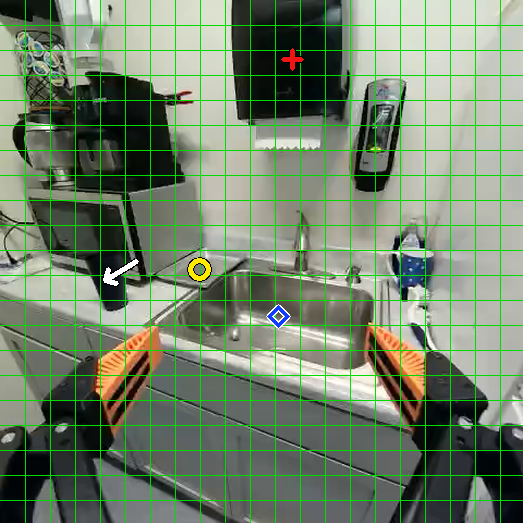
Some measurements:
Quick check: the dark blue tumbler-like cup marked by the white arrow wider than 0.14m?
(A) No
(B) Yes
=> A
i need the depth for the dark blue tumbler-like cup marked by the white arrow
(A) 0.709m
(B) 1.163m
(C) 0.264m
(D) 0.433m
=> A
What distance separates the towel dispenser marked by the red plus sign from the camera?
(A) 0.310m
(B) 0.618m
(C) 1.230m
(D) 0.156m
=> B
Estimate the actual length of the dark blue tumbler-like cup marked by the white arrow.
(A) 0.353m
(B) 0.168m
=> B
